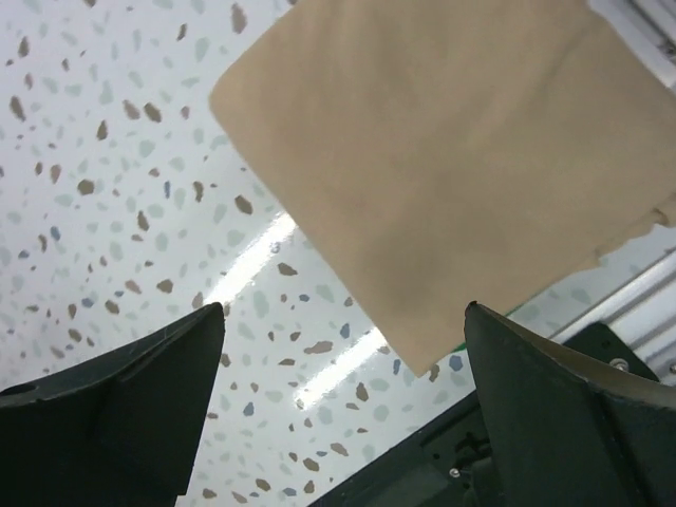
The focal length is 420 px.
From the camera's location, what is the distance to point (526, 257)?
0.253m

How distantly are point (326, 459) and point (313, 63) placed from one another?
379 millimetres

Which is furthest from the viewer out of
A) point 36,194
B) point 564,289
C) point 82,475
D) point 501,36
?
point 36,194

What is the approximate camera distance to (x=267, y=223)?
381 millimetres

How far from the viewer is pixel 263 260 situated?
392 mm

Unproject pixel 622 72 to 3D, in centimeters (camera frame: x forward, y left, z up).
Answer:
(23.5, -15.8, 10.8)

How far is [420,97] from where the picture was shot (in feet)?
0.818

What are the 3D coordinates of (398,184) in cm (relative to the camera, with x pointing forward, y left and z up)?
(25.6, -3.2, 4.7)

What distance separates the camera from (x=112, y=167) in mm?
404

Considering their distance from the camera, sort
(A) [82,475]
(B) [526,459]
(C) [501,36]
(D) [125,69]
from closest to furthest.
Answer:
1. (A) [82,475]
2. (B) [526,459]
3. (C) [501,36]
4. (D) [125,69]

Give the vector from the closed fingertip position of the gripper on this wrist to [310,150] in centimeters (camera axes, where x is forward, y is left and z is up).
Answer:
(10.8, 2.1, 8.6)

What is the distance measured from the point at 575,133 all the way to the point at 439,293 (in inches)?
4.87

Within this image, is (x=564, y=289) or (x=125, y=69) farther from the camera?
(x=125, y=69)

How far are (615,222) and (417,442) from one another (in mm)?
267

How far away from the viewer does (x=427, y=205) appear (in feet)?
0.839

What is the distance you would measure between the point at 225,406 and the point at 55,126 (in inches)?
13.14

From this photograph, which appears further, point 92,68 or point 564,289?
point 92,68

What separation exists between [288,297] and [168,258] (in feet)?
0.431

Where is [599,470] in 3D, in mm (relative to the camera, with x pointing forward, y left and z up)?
(69, -43, -36)

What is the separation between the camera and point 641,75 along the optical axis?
0.771 ft

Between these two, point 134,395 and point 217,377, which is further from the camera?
point 217,377

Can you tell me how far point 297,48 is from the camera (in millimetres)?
243

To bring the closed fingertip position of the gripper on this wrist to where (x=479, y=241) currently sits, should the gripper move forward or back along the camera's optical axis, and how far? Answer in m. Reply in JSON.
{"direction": "forward", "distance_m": 0.104}

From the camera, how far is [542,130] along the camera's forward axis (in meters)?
0.246

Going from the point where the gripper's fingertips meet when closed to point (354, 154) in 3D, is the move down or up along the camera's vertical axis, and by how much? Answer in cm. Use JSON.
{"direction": "up", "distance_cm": 8.2}

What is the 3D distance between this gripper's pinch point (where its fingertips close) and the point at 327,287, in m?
0.235

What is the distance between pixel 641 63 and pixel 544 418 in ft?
0.793
